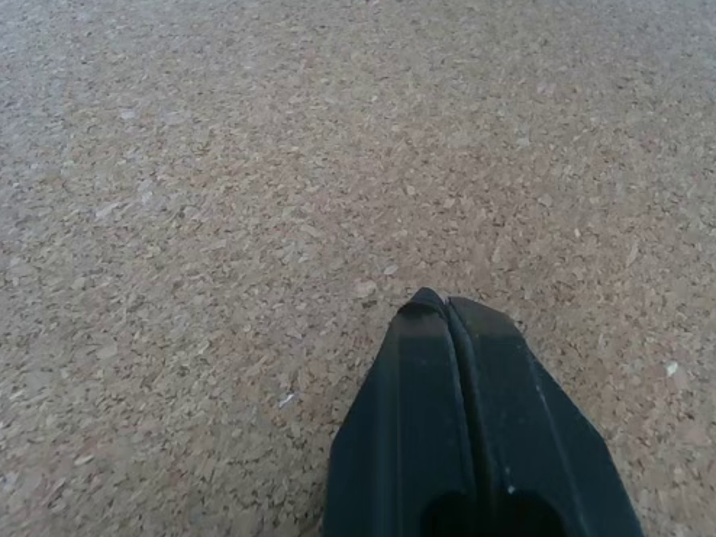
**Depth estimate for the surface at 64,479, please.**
Approximately 9.1 centimetres.

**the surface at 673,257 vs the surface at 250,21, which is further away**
The surface at 250,21.

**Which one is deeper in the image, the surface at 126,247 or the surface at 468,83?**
The surface at 468,83.

